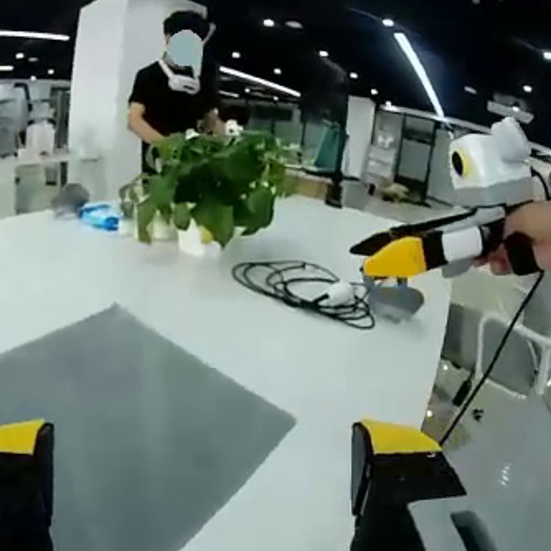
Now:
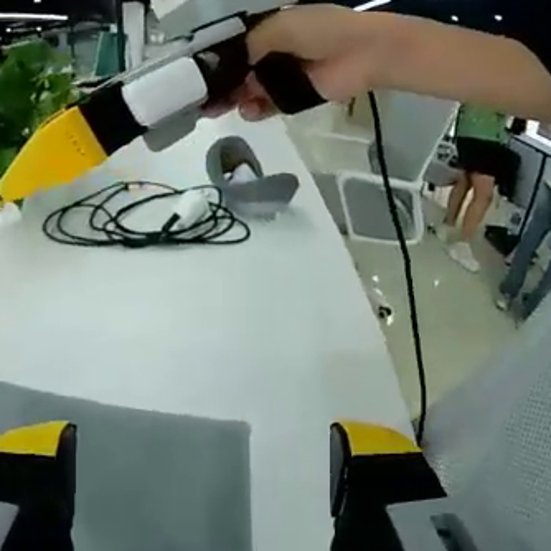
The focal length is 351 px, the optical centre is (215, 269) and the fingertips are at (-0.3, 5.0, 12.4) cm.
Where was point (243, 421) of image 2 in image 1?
[291, 414]
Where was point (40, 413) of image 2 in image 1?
[171, 359]
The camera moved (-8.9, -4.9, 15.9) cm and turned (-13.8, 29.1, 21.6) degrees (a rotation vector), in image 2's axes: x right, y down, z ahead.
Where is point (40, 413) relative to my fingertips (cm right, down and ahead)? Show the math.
In image 1: (171, 359)
Lens distortion: too large to triangulate
Depth ≈ 25.1 cm
Right of the camera ≈ -14.8 cm
Down from the camera ≈ 12.2 cm
Offset = (right, down, depth) - fingertips = (-14.8, 12.2, 25.1) - (-0.3, 5.0, 12.4) = (-14.5, 7.2, 12.7) cm
Would closing now pinch that exact spot? no
